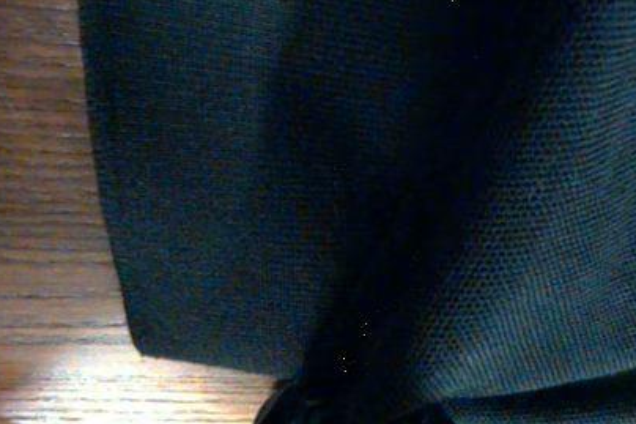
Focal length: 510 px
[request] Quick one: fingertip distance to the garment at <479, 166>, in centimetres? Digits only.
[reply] 5.0
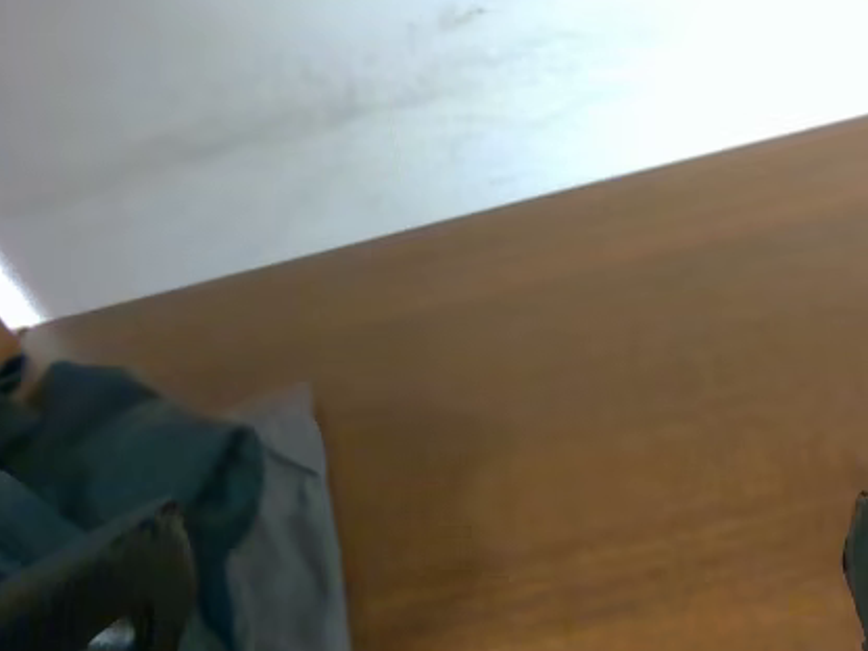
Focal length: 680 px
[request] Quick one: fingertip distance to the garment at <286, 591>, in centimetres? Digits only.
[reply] 25.0
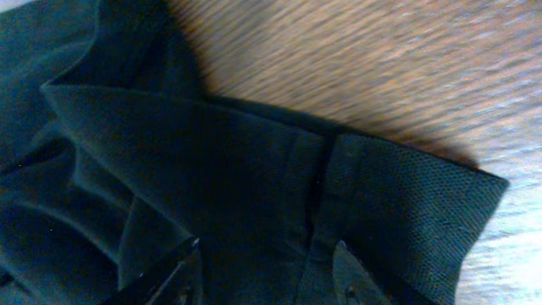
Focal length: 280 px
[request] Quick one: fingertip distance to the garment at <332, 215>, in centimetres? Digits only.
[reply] 2.6
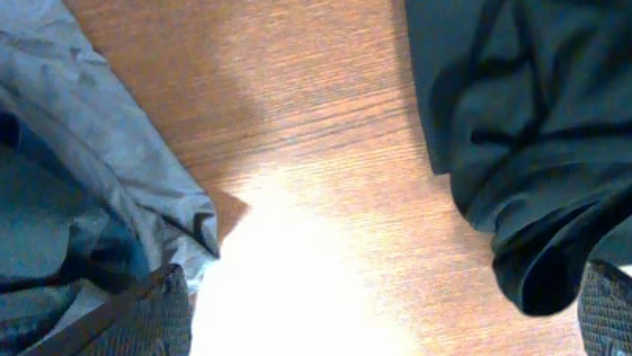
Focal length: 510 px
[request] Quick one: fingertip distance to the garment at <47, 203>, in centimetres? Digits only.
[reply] 23.2
